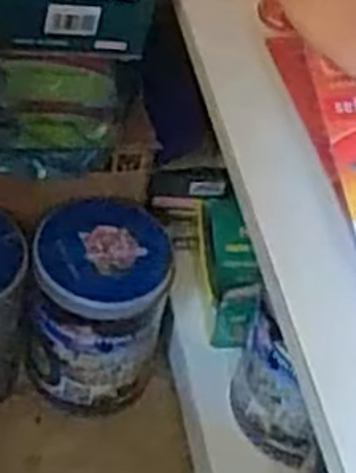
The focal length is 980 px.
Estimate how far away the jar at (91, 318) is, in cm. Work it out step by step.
Opposite edges: (106, 197), (90, 413)
Actual span ~ 19.0 cm
Apparent span = sqrt((106 - 90)**2 + (413 - 197)**2) = 217 px
Depth = focal length * actual span / apparent span = 980 * 19.0 / 217 = 85.8 cm
